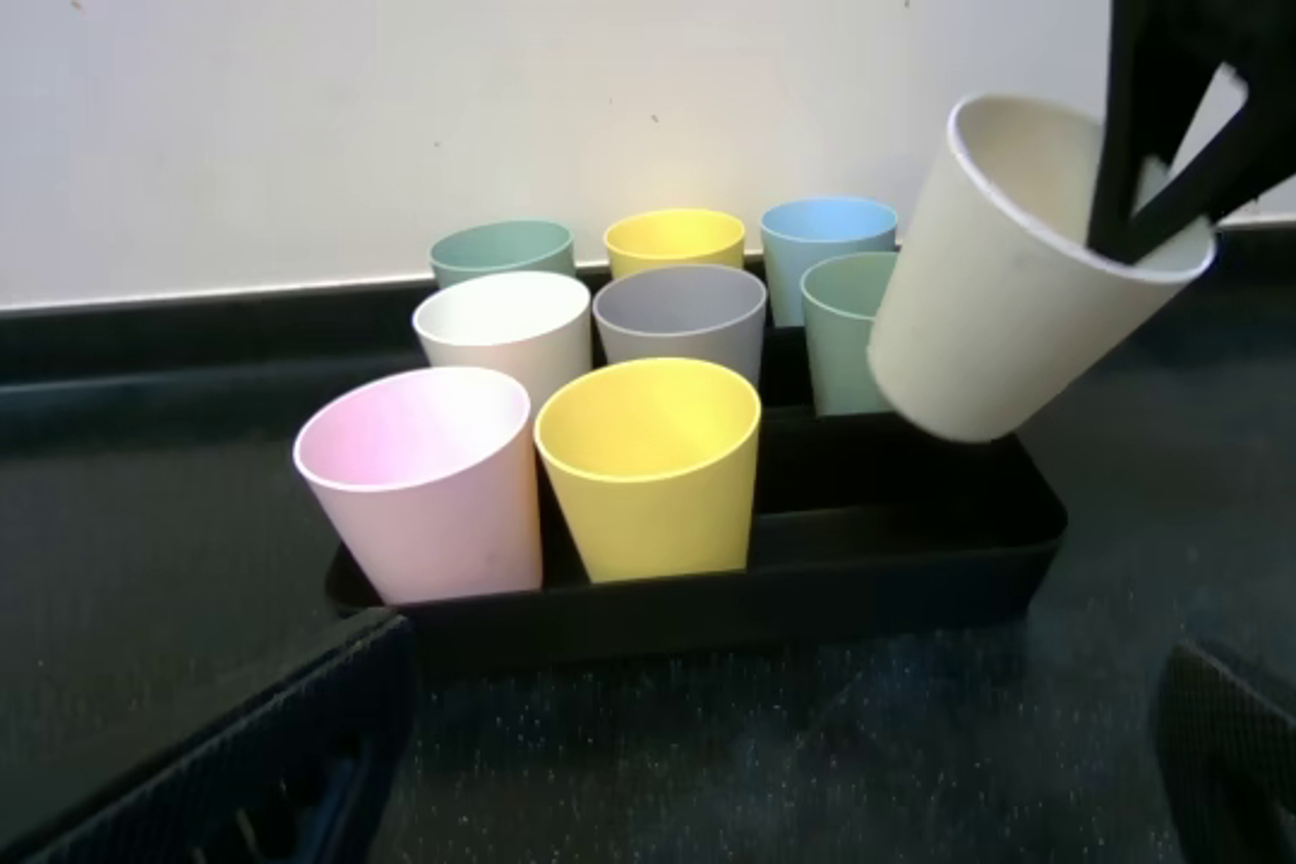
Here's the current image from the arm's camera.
Q1. Looking at the yellow cup at (646, 428), how wide is it?
A1. 63 mm

Q2. the depth at the pink cup at (411, 452)?
A2. 286 mm

Q3. Depth of the black tray from the viewer?
A3. 335 mm

